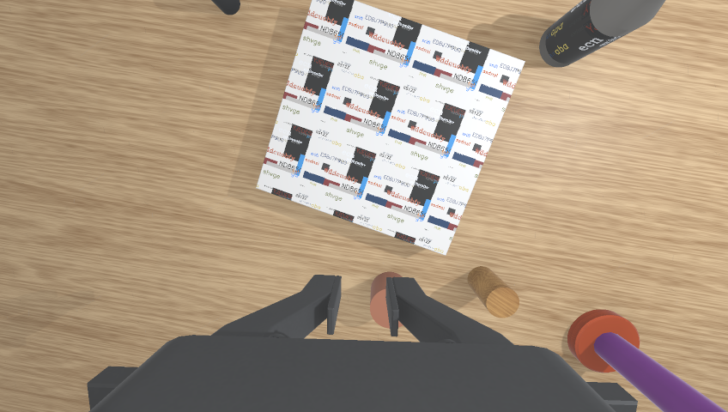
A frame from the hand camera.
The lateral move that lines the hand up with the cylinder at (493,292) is 15.6 centimeters right.
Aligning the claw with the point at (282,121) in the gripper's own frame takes 10.2 centimeters left and 10.5 centimeters up.
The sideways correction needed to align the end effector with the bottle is 23.3 centimeters right.
